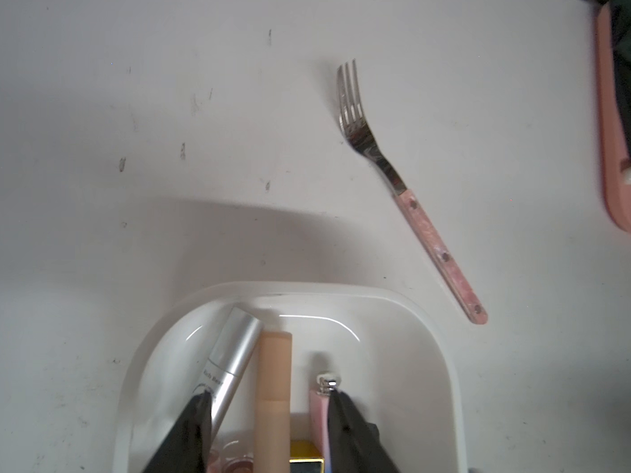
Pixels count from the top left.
**Question:** Hooking the pink handle and towing it rightward across the picture would take it which way, toward the centre or away from the centre?
**Answer:** away from the centre

**Question:** If someone blew on the pink handle from the side facing away from the middle of the photo, which way would it drift in the image, left or right?
**Answer:** left

